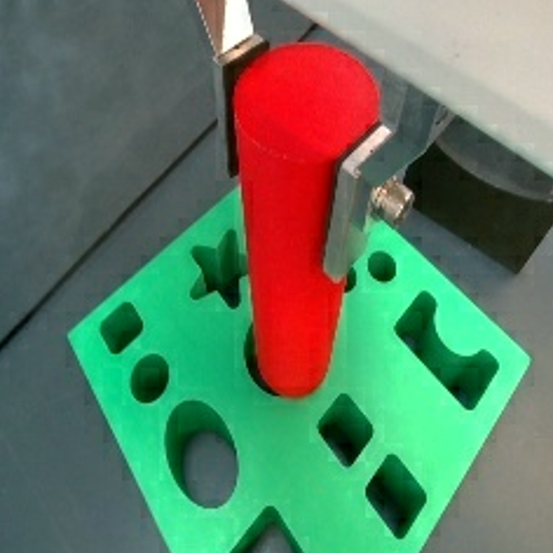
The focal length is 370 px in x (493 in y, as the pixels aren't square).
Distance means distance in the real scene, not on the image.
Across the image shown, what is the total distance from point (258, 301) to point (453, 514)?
7.52 inches

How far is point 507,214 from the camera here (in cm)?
31.4

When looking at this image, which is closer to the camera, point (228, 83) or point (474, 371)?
point (228, 83)

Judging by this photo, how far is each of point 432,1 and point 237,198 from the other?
25.3cm

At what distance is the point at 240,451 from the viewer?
22.5 centimetres

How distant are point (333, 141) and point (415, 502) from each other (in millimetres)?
187

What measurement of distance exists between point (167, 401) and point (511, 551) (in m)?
0.238

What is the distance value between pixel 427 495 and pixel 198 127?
0.345 meters

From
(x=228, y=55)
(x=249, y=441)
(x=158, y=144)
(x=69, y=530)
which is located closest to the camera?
(x=228, y=55)

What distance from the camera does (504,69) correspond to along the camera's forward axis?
0.211 ft

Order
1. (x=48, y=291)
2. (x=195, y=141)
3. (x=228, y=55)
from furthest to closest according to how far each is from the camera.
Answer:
(x=195, y=141)
(x=48, y=291)
(x=228, y=55)

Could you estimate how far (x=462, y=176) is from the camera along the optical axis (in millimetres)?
322

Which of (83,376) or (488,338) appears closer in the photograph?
(488,338)

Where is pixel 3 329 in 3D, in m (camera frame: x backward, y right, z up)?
(-0.307, -0.236, -0.034)

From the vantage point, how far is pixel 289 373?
0.663 feet

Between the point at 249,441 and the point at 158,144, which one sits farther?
the point at 158,144

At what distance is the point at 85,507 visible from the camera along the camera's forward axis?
25.6cm

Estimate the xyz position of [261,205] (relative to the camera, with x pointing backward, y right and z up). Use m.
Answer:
(-0.133, -0.006, 0.019)

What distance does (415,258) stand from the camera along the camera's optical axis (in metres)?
0.285

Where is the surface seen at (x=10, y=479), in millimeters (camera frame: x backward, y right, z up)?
(-264, -198, -113)

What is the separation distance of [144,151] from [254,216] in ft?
0.923

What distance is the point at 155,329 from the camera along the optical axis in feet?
0.857

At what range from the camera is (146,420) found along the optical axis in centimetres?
23.3
